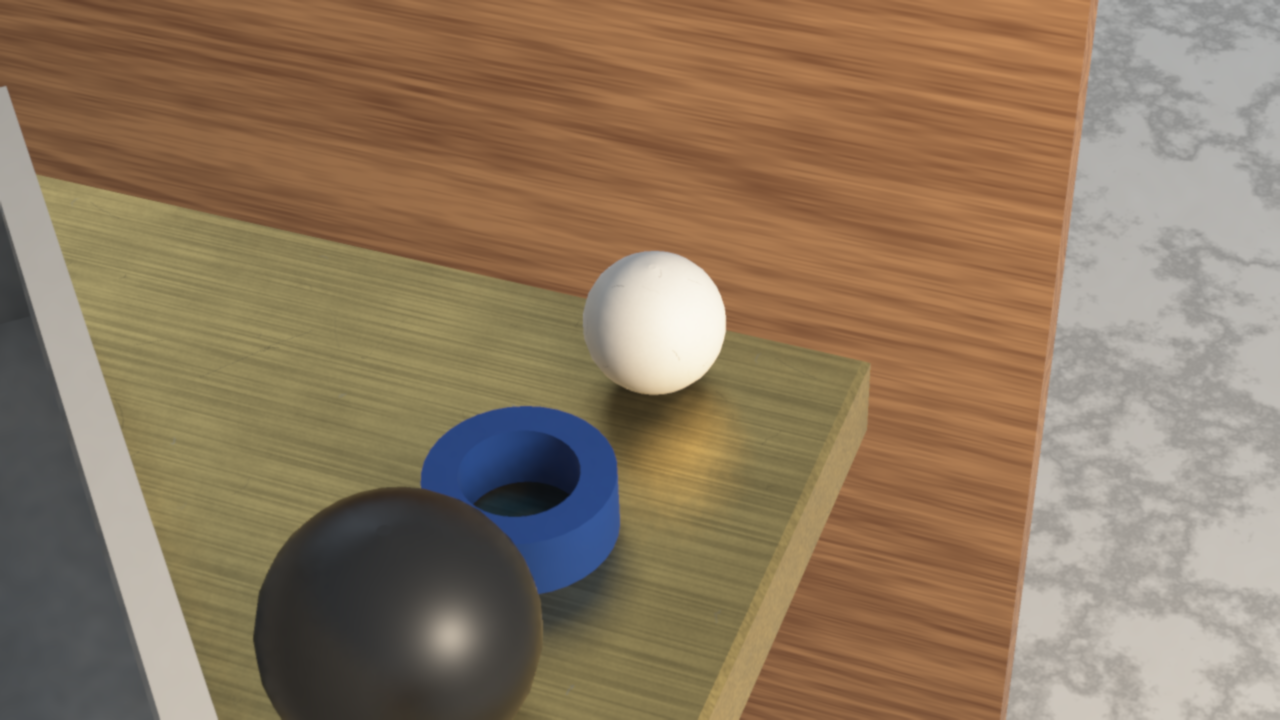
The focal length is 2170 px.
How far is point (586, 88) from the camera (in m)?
0.94
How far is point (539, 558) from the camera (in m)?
0.55
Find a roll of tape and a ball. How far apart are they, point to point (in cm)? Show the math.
Roll of tape: at (540, 458), depth ~ 58.1 cm
Ball: at (654, 322), depth ~ 58.5 cm
Offset across the image ~ 4.7 cm
Depth offset = 58.5 - 58.1 = 0.4 cm
Straight-line distance = sqrt(offset across the image**2 + depth offset**2) = sqrt(4.7**2 + 0.4**2) = 4.7 cm
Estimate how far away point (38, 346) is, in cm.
63.1
